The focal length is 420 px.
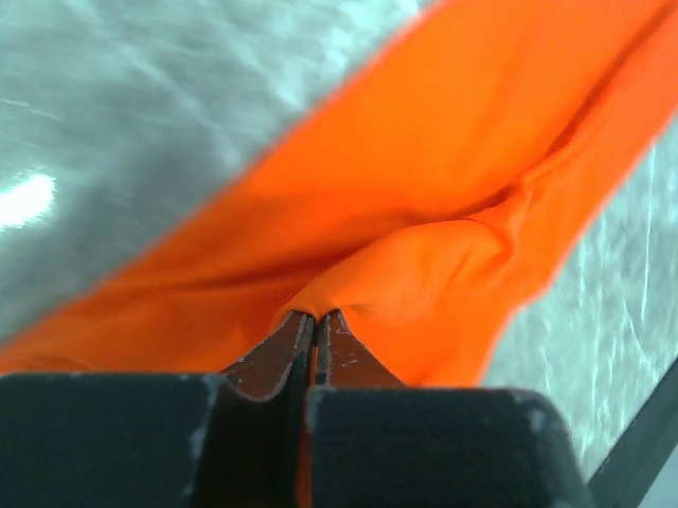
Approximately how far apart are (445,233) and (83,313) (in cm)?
18.0

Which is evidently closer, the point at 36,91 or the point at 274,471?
the point at 274,471

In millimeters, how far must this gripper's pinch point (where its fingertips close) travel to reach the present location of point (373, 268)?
63

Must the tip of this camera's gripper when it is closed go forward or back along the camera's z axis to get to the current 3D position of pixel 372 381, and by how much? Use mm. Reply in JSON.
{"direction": "back", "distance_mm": 72}

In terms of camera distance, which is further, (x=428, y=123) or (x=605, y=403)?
(x=605, y=403)

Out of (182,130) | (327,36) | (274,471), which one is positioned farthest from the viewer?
(327,36)

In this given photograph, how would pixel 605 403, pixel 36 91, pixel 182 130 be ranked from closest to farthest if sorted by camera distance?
pixel 36 91 → pixel 182 130 → pixel 605 403

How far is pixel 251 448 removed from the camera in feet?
0.164

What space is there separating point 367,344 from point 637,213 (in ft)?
0.968

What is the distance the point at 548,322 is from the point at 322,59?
0.259 metres

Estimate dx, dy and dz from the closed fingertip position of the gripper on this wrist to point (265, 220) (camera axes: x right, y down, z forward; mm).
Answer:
(-27, -34, 41)

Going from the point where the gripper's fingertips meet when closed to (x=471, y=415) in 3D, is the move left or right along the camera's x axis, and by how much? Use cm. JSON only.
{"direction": "right", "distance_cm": 1.6}

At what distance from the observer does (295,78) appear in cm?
18.6

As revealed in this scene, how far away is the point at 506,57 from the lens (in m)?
0.250

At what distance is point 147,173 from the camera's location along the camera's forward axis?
16.3cm

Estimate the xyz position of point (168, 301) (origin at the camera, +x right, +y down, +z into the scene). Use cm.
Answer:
(-7.0, 1.8, 17.2)

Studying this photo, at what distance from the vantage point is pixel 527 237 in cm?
28.1

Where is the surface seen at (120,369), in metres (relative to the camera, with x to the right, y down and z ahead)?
(-0.086, 0.045, 0.164)

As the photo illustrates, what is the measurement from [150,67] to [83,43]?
0.022 m

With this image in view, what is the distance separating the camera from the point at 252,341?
191 millimetres

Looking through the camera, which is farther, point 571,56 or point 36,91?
point 571,56

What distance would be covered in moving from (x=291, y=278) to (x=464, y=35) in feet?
0.544

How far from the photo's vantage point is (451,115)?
0.773 ft

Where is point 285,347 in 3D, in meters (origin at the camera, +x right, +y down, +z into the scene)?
(-0.012, 0.021, 0.095)

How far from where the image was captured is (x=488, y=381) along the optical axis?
298mm

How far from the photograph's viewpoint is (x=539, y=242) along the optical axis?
11.39 inches
